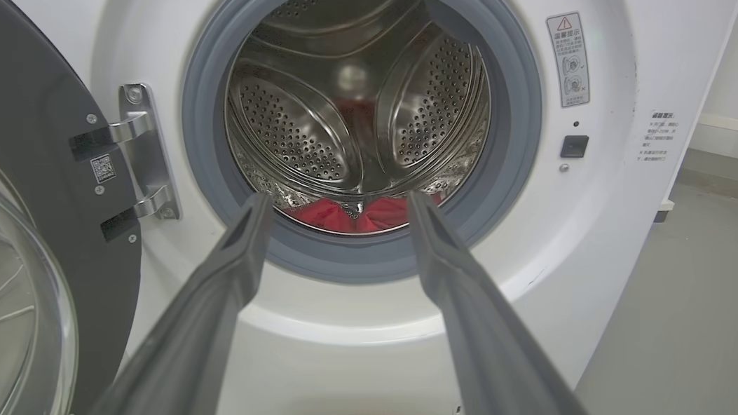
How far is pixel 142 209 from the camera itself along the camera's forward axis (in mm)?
312

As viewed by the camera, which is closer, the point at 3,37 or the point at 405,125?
the point at 3,37

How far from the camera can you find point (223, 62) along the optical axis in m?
0.29

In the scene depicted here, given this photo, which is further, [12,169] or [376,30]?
[376,30]

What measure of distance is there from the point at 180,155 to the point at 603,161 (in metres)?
0.42

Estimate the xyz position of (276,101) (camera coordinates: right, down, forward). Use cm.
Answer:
(-19.2, -21.8, 69.1)

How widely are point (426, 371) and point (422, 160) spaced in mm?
439

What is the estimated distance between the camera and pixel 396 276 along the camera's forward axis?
416mm

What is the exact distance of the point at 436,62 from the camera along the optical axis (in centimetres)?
67.5

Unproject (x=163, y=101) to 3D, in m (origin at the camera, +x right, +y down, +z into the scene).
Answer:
(-0.191, -0.098, 0.301)

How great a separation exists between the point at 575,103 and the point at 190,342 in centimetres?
36.1

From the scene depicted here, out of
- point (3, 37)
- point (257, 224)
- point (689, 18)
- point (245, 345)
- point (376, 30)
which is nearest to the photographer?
point (257, 224)

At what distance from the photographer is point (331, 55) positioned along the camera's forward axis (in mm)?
636

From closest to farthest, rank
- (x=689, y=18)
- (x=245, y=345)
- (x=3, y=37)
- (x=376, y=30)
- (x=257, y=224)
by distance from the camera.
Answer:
(x=257, y=224) → (x=3, y=37) → (x=689, y=18) → (x=245, y=345) → (x=376, y=30)

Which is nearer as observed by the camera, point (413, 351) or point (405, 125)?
point (413, 351)

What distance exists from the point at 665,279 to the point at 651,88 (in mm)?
825

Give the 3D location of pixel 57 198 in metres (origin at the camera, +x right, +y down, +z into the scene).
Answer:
(-0.228, -0.006, 0.234)

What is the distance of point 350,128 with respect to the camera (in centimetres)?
72.3

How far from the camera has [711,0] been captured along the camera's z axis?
264mm

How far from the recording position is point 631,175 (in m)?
0.34

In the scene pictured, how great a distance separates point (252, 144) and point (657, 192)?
2.160ft

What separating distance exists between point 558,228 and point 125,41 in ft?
1.51

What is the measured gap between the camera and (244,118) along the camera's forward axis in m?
0.70
